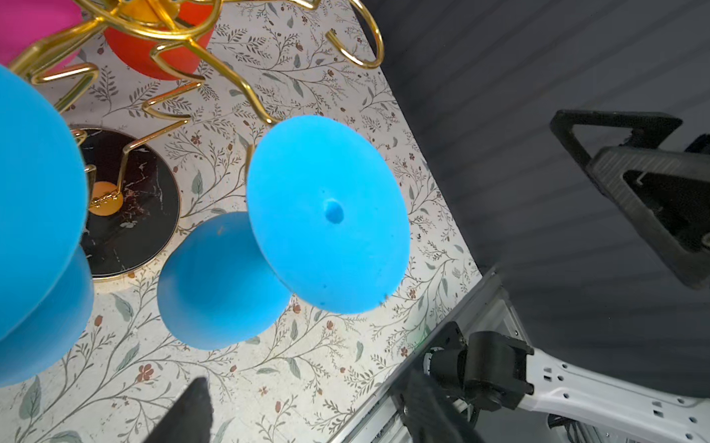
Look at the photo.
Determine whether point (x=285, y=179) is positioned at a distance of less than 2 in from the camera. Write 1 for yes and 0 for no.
0

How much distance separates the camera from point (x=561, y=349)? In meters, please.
0.761 m

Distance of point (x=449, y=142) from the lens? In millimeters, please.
775 mm

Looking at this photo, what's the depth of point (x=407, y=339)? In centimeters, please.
56.8 cm

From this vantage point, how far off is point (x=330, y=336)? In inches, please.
18.7 in

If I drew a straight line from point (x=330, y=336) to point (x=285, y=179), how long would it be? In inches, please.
15.4 in

